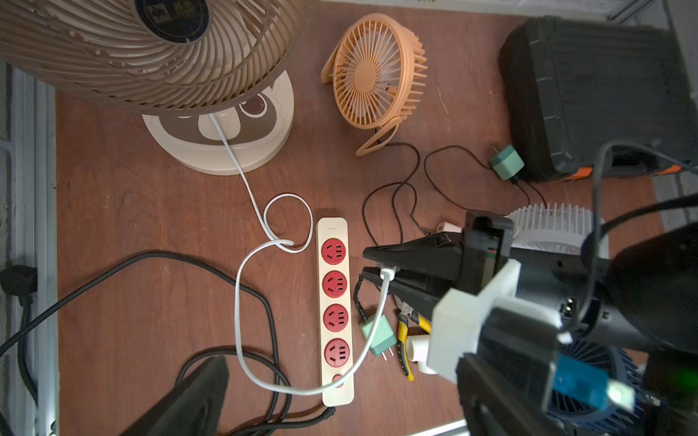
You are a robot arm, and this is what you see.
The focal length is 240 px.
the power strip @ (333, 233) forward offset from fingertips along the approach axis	26.7 cm.
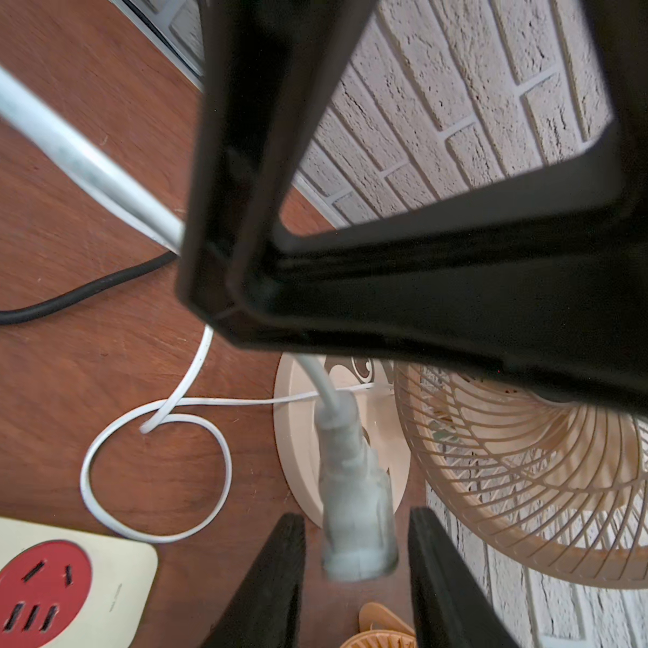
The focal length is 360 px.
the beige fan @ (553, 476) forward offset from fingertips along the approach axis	10.6 cm.
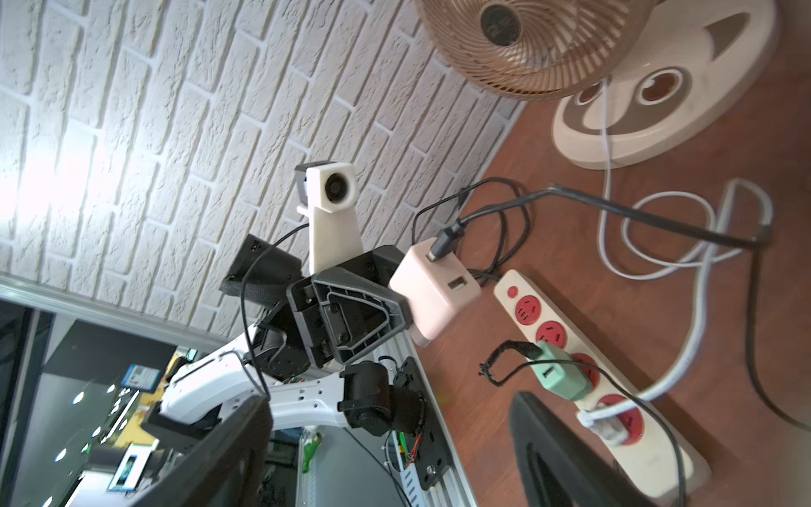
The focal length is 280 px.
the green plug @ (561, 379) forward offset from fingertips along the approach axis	11.8 cm.
